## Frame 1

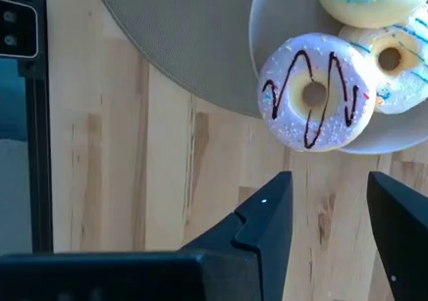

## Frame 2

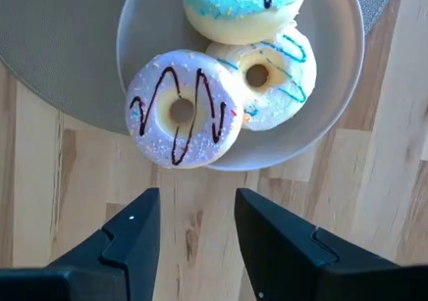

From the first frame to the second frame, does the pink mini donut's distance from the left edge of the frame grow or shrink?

Shrink

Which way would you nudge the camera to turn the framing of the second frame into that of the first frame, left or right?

Left

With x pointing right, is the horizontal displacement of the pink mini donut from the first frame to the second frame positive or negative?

Negative

